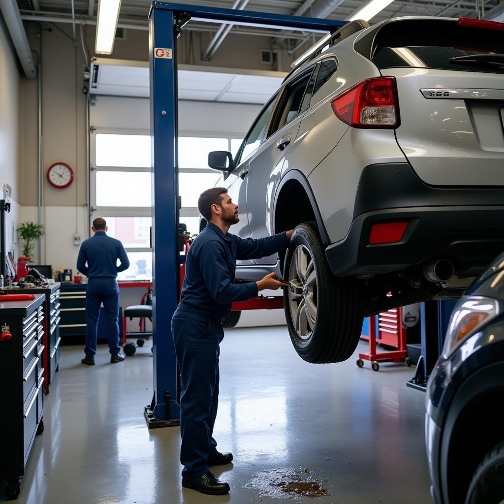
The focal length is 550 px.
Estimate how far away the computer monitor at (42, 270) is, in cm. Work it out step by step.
Opposite edges: (28, 266), (51, 266)
Real size ≈ 32.4 cm
Size in the image = 51 - 28 = 23 px
Depth = focal length · real size / size in the image = 550 · 32.4 / 23 = 774.8 cm
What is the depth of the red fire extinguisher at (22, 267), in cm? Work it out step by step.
Opposite edges: (21, 256), (18, 281)
Real size ≈ 30.7 cm
Size in the image = √((21 - 18)² + (281 - 256)²) = 25 px
Depth = focal length · real size / size in the image = 550 · 30.7 / 25 = 675.4 cm
